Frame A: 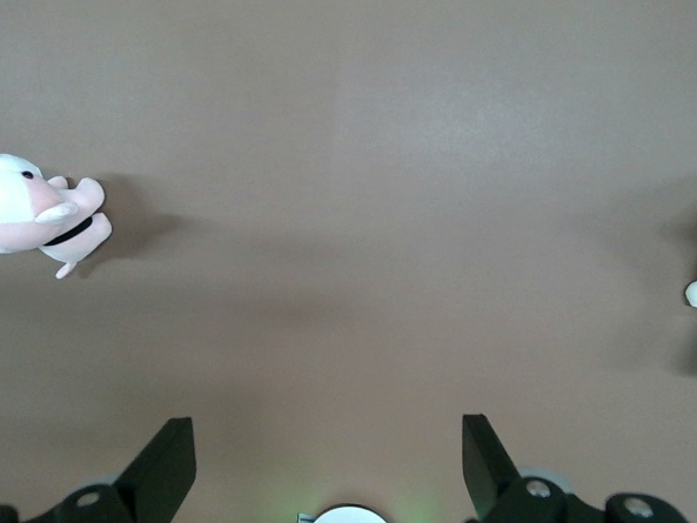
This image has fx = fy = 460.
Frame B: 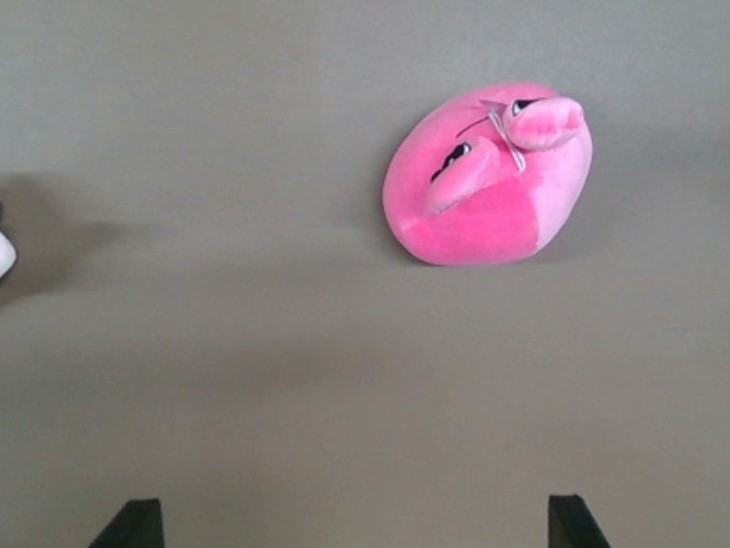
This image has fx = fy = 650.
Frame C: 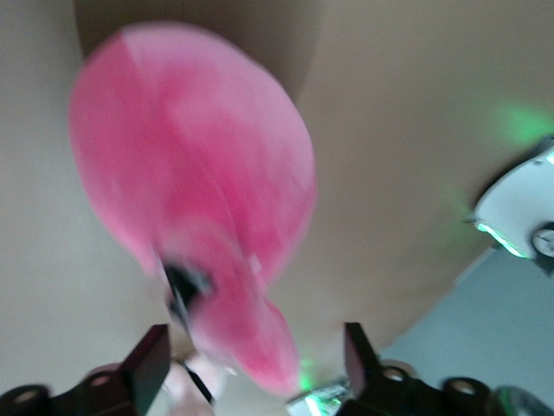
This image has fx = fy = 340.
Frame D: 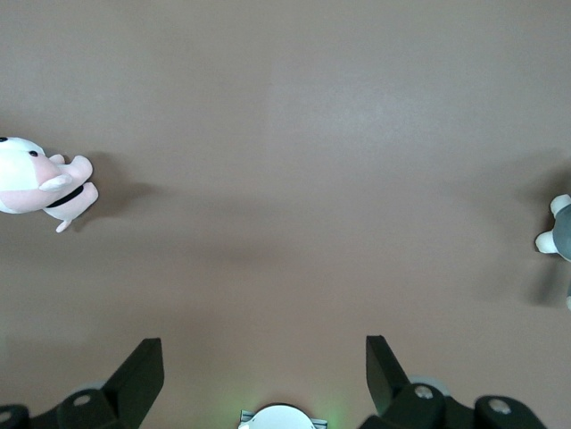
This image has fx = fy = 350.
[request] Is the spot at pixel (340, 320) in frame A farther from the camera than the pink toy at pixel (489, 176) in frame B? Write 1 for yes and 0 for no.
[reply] 1
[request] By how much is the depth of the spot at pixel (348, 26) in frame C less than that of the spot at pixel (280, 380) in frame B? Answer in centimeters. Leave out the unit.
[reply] 43.2
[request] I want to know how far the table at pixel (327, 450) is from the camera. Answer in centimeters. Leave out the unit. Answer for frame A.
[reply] 72.4
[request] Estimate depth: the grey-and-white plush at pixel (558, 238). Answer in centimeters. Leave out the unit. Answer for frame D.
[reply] 59.2
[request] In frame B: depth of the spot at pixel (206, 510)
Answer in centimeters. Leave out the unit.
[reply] 73.0
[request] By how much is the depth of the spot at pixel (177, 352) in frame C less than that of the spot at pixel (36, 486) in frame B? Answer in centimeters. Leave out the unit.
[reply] 14.0
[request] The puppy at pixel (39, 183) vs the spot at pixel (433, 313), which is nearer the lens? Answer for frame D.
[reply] puppy at pixel (39, 183)
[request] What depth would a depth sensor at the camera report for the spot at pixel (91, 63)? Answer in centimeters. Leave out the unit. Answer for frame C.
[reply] 17.3
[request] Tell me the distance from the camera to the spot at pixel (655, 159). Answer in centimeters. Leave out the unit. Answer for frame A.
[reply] 60.2
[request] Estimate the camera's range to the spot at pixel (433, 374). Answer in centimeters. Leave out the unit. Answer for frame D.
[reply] 70.4
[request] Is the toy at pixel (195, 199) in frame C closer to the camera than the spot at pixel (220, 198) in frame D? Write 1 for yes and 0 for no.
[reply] 1
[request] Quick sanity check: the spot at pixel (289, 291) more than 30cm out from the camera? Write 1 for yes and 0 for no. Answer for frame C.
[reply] 1
